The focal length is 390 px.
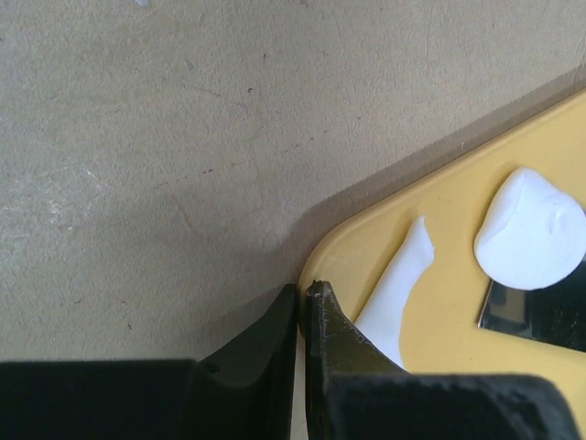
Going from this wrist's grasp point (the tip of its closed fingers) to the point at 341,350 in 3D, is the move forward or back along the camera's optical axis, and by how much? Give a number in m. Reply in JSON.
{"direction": "back", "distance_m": 0.063}

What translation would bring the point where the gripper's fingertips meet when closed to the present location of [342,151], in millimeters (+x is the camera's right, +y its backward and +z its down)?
(13, -1, -51)

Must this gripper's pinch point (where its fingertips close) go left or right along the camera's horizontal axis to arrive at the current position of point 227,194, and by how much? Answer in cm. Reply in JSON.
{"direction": "left", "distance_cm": 2.9}

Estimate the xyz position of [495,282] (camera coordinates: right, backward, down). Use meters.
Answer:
(0.098, -0.180, 0.030)

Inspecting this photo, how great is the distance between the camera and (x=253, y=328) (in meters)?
0.101

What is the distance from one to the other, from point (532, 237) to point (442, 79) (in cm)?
8.7

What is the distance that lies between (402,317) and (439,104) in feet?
0.303

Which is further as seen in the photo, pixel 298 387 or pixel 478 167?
pixel 478 167

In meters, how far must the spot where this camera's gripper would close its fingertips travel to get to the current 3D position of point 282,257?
0.015

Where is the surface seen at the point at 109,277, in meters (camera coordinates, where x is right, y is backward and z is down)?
(-0.058, -0.131, 0.018)

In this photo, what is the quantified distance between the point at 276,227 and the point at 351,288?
0.042 m

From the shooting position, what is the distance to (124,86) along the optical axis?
0.401 feet

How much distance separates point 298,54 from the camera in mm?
137

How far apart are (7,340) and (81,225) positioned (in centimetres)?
4.0

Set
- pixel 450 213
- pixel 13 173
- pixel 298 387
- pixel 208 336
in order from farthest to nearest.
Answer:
pixel 450 213 → pixel 208 336 → pixel 13 173 → pixel 298 387

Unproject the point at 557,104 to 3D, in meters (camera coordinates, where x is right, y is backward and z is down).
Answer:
(0.128, -0.178, -0.056)

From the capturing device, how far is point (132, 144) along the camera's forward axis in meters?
0.126

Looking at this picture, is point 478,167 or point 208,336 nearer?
point 208,336

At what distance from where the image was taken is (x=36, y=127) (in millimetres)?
117

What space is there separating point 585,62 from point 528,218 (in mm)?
86

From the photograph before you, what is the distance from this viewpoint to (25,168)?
0.388ft

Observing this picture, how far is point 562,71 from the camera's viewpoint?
178 mm

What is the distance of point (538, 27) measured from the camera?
16.9 centimetres

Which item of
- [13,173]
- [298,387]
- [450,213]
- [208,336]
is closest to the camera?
[298,387]

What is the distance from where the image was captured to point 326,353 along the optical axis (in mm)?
84

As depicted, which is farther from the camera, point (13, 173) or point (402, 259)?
point (402, 259)

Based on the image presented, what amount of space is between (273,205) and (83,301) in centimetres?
6.8
